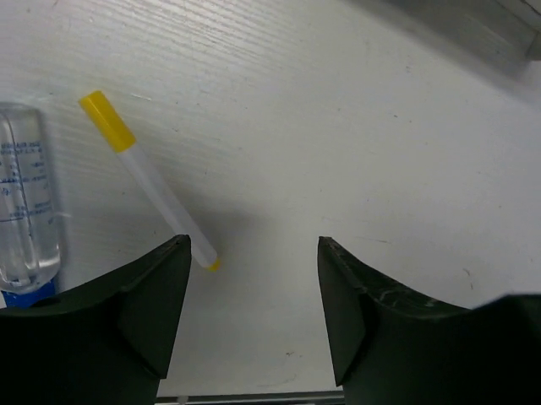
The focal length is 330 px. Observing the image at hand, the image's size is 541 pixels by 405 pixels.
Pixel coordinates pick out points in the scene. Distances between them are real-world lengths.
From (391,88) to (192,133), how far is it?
5.25 inches

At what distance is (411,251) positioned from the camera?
0.277 m

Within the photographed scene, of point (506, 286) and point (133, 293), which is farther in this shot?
point (506, 286)

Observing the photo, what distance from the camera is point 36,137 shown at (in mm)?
157

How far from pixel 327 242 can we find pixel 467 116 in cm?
18.9

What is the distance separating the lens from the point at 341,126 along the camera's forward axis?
21.5 cm

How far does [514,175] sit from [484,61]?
0.112 metres

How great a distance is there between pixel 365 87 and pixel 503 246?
0.229 metres

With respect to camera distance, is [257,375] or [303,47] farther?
[257,375]

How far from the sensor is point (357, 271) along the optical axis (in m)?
0.099

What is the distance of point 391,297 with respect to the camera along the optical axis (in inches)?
3.08

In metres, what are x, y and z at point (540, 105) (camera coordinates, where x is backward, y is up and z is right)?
(-0.266, 0.081, 0.224)

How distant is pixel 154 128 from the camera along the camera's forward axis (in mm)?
179

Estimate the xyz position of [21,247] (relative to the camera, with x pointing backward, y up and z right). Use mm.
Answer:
(-154, -20, -114)

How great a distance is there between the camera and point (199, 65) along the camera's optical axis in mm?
175

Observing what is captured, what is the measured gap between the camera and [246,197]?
0.211m

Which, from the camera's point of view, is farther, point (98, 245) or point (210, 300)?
point (210, 300)
